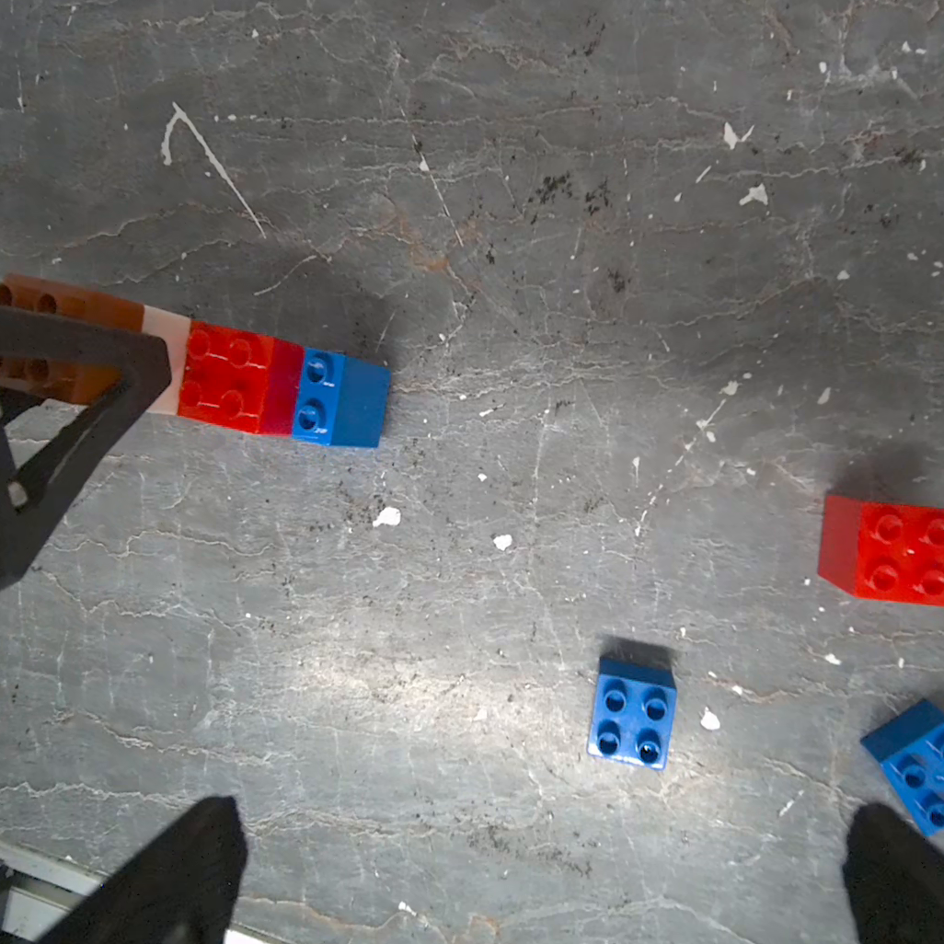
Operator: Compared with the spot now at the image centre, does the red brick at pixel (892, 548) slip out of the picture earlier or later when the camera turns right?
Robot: later
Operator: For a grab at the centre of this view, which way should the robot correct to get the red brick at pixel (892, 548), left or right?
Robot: right
